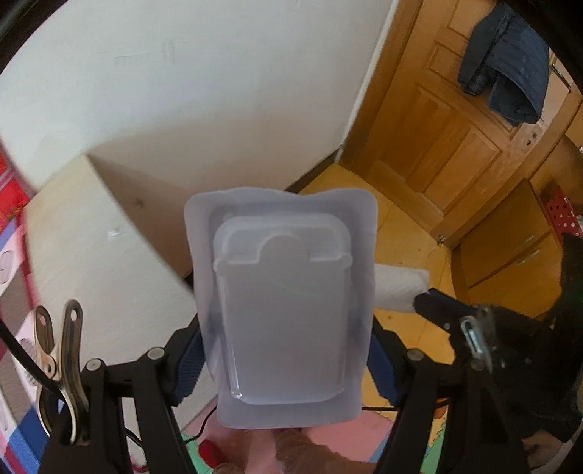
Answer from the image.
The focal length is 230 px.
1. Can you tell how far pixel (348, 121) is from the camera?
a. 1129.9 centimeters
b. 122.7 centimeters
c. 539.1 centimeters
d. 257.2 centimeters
b. 122.7 centimeters
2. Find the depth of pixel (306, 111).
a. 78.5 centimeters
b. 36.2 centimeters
a. 78.5 centimeters
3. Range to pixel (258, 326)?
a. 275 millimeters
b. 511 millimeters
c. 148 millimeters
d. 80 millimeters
d. 80 millimeters
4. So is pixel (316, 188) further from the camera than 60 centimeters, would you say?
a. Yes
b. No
a. Yes
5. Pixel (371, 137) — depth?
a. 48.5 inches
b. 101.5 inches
a. 48.5 inches
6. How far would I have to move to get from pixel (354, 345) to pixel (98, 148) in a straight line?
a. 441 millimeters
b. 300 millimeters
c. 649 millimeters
a. 441 millimeters
